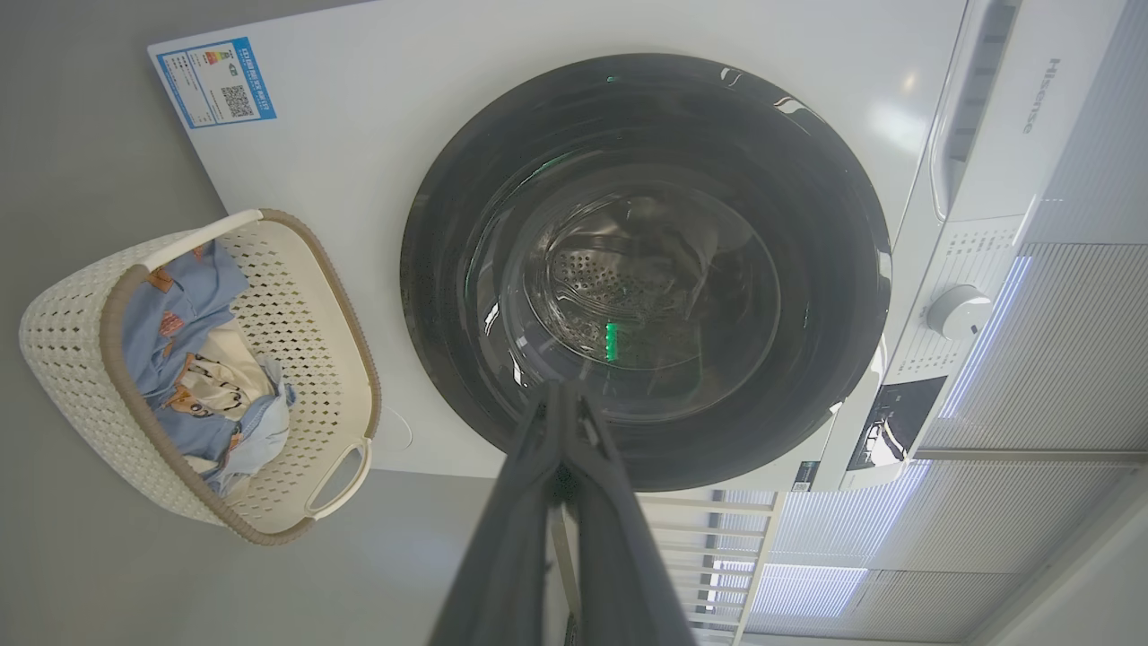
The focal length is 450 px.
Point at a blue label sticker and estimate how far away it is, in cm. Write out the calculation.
Position in the image: (213, 77)
Edge pixels: (208, 45), (223, 124)
Size in pixels = √((223 − 208)² + (124 − 45)²) = 80 px
Actual size ≈ 6.7 cm
Depth = focal length × actual size ÷ size in pixels = 450 × 6.7 ÷ 80 = 37.7 cm
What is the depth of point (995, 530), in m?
1.764
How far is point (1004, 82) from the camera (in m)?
0.319
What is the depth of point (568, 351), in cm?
55.3
